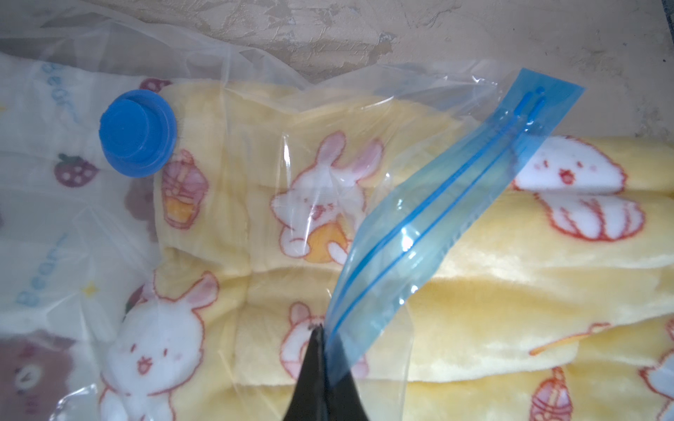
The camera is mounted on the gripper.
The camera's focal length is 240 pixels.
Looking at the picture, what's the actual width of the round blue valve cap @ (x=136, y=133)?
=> 0.062 m.
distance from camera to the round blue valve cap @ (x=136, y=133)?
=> 0.173 m.
